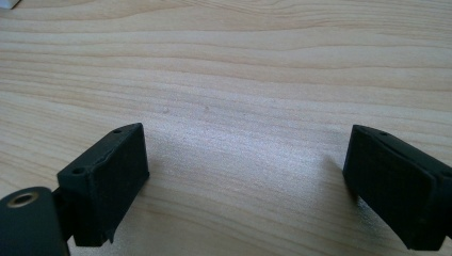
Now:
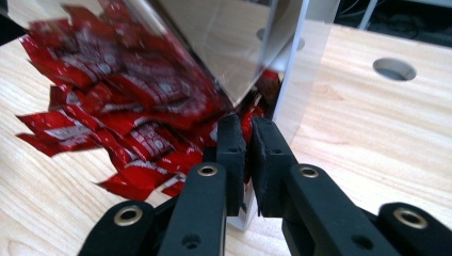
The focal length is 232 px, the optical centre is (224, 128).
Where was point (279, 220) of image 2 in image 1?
out of view
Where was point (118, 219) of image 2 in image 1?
on the gripper
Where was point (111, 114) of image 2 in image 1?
out of view
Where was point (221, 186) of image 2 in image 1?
on the gripper
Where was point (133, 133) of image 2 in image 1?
out of view
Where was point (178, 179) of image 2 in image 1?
out of view
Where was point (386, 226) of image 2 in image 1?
on the gripper
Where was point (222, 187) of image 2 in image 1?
on the gripper
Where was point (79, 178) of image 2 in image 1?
out of view
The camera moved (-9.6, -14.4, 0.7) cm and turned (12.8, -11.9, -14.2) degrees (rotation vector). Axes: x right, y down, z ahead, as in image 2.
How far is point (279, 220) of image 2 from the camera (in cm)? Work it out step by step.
Match in image 1: out of view, so can't triangulate
Estimated depth ≈ 18.1 cm
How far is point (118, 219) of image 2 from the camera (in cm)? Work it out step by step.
Match in image 1: it moves with the camera, so can't triangulate
Estimated depth ≈ 5.8 cm
